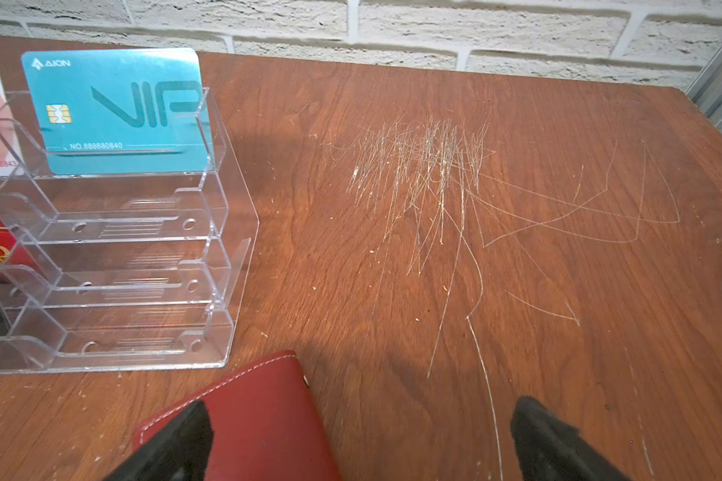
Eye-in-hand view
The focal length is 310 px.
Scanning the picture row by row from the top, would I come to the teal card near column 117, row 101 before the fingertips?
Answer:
Yes.
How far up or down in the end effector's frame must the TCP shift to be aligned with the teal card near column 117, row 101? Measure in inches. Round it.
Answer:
Shift 3 in up.
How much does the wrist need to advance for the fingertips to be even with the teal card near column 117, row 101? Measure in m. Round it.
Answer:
Still 0.11 m.
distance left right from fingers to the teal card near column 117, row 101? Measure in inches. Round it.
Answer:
It comes to 5 in left.
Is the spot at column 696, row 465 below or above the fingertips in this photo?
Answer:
In the photo, the spot at column 696, row 465 is below the fingertips.
